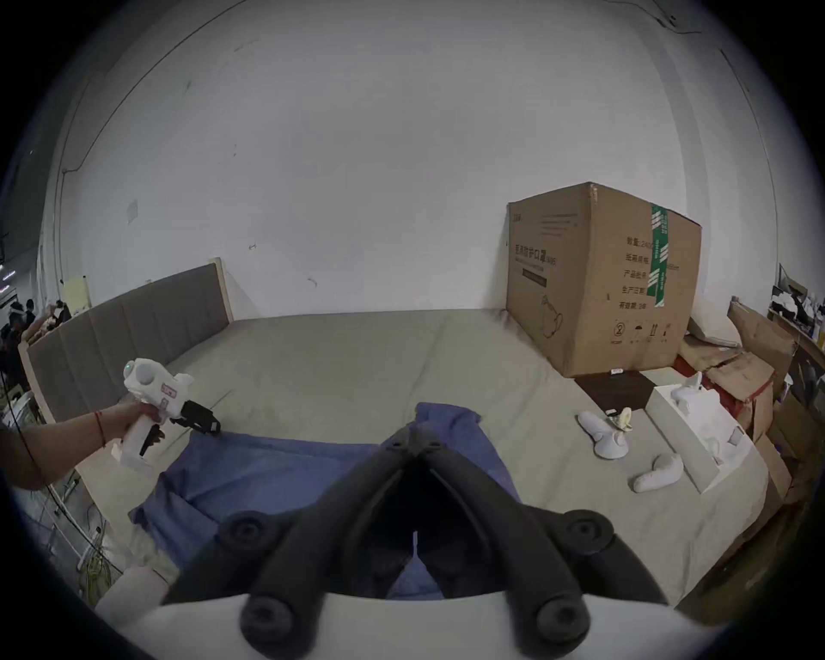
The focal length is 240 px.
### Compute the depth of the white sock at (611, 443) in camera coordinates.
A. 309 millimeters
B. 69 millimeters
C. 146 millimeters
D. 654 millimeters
A

